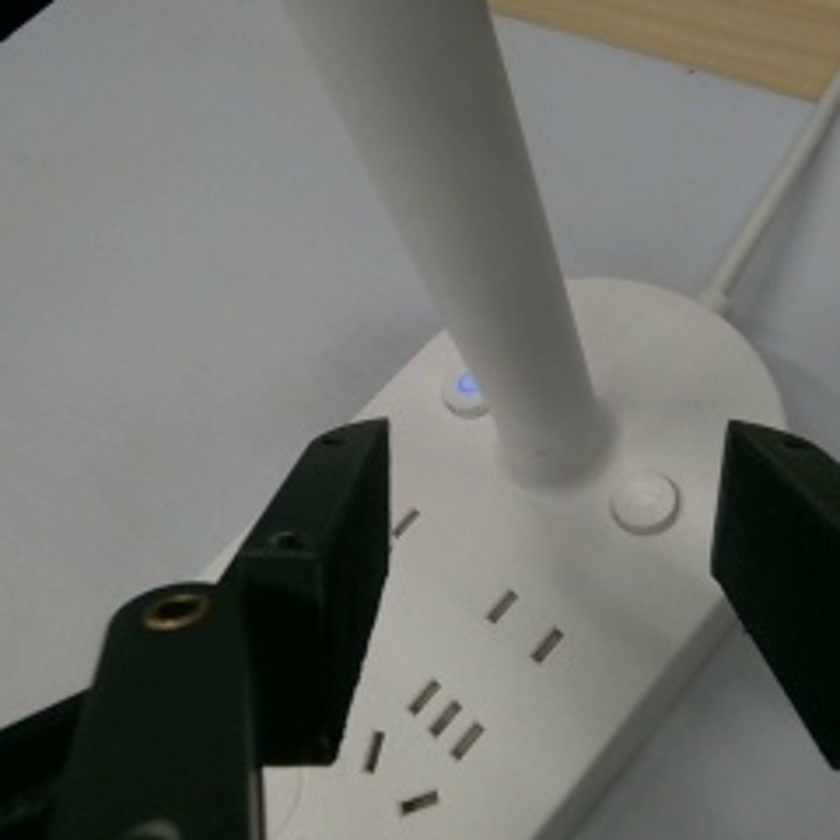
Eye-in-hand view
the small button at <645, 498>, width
Around 14mm, I'd say.

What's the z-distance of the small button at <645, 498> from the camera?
I'd estimate 162mm.

